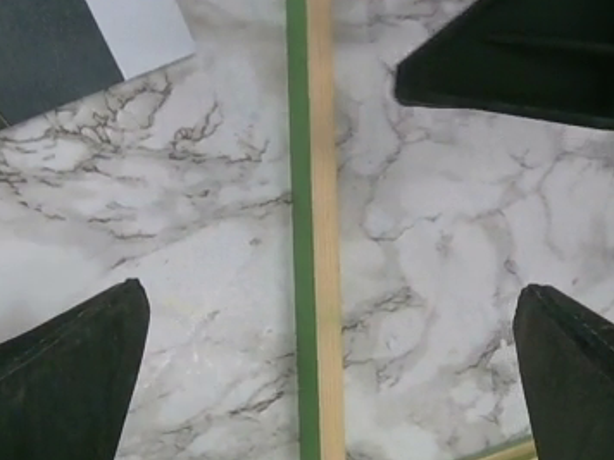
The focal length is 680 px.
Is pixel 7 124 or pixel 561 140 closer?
pixel 7 124

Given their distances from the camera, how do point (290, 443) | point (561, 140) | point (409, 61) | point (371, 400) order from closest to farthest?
point (409, 61) < point (290, 443) < point (371, 400) < point (561, 140)

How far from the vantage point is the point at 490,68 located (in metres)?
0.22

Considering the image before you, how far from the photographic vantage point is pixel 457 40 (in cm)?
22.4

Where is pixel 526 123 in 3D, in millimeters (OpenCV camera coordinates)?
(148, -72, 443)

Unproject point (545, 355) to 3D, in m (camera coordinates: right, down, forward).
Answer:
(0.045, 0.023, 0.123)

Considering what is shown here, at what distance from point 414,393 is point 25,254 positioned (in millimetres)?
227

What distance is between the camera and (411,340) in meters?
0.39

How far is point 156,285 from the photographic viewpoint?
315mm

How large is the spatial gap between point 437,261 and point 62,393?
1.038ft

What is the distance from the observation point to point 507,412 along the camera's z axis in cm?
43.9

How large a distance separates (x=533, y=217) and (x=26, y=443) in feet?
1.32

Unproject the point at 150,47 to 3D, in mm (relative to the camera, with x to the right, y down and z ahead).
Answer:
(-69, -81, 305)

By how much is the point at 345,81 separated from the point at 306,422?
0.18 metres

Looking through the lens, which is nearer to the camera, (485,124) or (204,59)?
(204,59)

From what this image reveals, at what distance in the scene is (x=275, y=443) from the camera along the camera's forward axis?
0.35 meters

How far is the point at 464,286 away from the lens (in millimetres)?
416

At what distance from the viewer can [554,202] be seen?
460mm

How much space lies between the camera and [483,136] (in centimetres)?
42.2

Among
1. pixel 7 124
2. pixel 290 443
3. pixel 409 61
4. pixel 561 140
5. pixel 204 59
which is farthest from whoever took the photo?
pixel 561 140

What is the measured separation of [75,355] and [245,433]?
0.790 feet

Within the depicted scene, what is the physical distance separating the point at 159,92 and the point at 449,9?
0.19 m

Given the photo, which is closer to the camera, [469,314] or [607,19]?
[607,19]
